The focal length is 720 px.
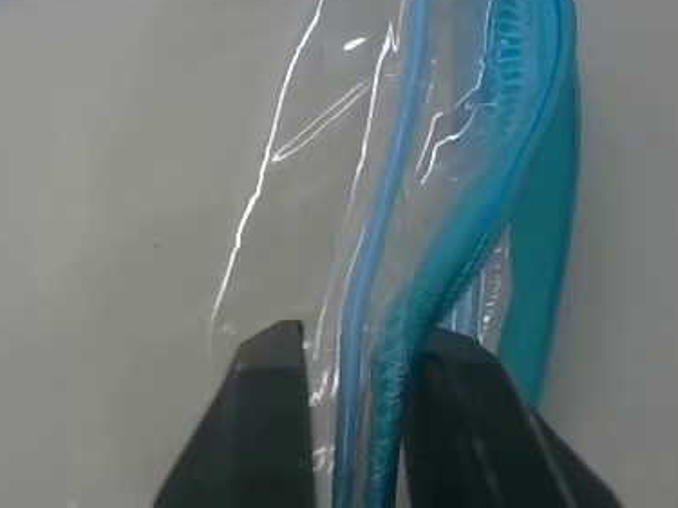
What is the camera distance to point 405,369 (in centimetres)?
8.0

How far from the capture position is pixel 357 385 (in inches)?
3.69

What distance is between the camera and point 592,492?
0.225ft

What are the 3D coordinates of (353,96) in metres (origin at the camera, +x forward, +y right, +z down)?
(0.139, 0.002, -0.030)

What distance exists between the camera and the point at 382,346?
84mm

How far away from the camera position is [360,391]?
0.090 metres

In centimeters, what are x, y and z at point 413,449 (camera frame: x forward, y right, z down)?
(7.7, 0.8, 2.1)

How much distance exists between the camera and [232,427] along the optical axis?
0.068m

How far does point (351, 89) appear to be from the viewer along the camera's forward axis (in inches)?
5.50

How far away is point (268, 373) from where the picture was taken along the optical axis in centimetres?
7.2

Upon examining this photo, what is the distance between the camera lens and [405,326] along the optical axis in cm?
8.5

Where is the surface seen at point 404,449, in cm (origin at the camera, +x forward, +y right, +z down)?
(7.9, 0.7, 2.2)
